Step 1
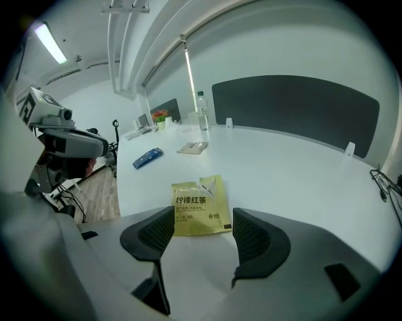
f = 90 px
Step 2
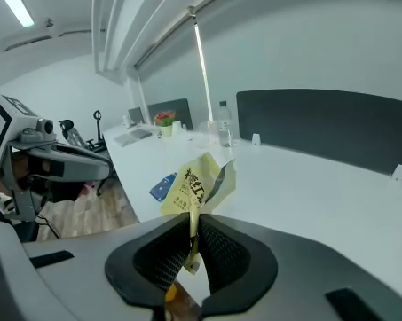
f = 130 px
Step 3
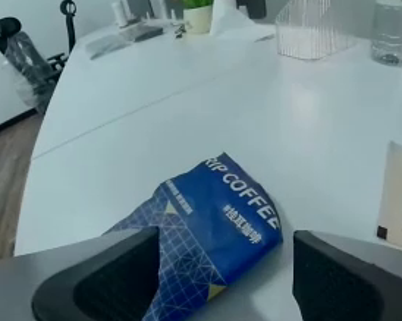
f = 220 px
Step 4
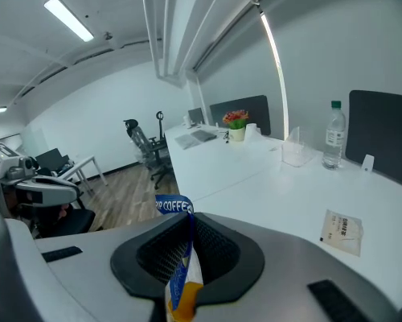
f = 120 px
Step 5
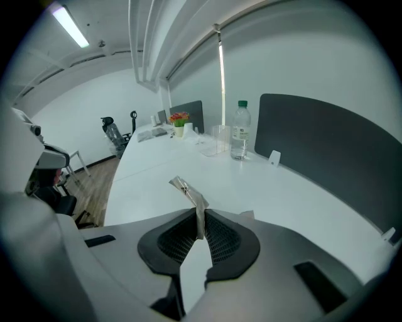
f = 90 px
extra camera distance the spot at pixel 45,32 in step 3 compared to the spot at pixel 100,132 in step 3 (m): 1.841
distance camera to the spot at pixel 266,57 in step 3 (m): 0.334
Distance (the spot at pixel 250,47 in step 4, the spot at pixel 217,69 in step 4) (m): 0.682
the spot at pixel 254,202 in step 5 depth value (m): 0.202
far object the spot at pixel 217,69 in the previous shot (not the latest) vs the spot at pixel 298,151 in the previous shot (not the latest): spot at pixel 217,69 in the previous shot (not the latest)
